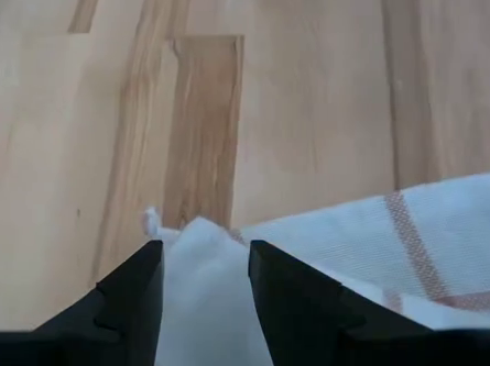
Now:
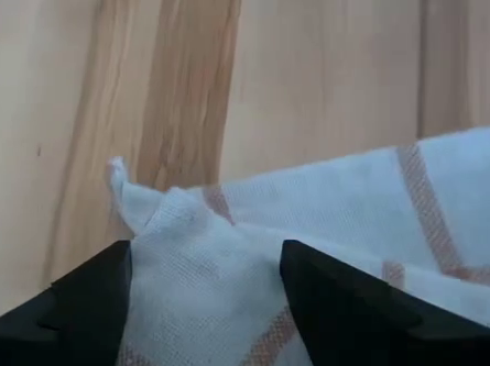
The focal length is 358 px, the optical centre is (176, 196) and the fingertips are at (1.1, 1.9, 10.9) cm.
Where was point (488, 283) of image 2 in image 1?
[471, 308]
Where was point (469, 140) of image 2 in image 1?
[444, 188]
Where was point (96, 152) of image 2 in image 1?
[126, 212]
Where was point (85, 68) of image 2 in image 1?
[114, 141]
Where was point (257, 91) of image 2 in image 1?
[259, 154]
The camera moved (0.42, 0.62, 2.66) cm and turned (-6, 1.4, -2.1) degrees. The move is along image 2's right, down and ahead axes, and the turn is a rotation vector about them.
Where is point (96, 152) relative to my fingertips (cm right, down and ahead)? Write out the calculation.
Same point in image 1: (126, 212)
Lens distortion: small
Without the rotation = (126, 212) rotated by (6, -1.4, 2.1) degrees = (117, 172)
Disparity in x = 117 − 96 = 21 px
Pixels from centre = 117 − 176 = -59 px
Depth = (focal length × move right − pixels from centre × move ahead) ÷ disparity = (358 × 0.42 − (-59) × 2.66) ÷ 21 = (150.36 − (-156.94)) ÷ 21 = 307.3 ÷ 21 = 14.6 cm
Right of the camera = (x − centre x) × depth ÷ focal length = (96 − 176) × 14.6 ÷ 358 = -3.3 cm
Down from the camera = (y − centre y) × depth ÷ focal length = (152 − 196) × 14.6 ÷ 358 = -1.8 cm
Offset = (right, down, depth) − fingertips = (-3.3, -1.8, 14.6) − (1.1, 1.9, 10.9) = (-4.4, -3.7, 3.7) cm
If I closed now, would that point be between the fingertips? no
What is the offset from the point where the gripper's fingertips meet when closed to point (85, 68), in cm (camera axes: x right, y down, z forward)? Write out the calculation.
Same point in image 1: (114, 141)
Lens distortion: small
Without the rotation = (114, 141) rotated by (6, -1.4, 2.1) degrees = (106, 99)
Disparity in y = 99 − 68 = 31 px
Pixels from centre = 99 − 196 = -97 px
Depth = (focal length × move down − pixels from centre × move ahead) ÷ disparity = (358 × 0.62 − (-97) × 2.66) ÷ 31 = (221.96 − (-258.02)) ÷ 31 = 479.98 ÷ 31 = 15.5 cm
Right of the camera = (x − centre x) × depth ÷ focal length = (85 − 176) × 15.5 ÷ 358 = -3.9 cm
Down from the camera = (y − centre y) × depth ÷ focal length = (68 − 196) × 15.5 ÷ 358 = -5.5 cm
Offset = (right, down, depth) − fingertips = (-3.9, -5.5, 15.5) − (1.1, 1.9, 10.9) = (-5.0, -7.4, 4.6) cm
If I closed now, would that point be between the fingertips? no
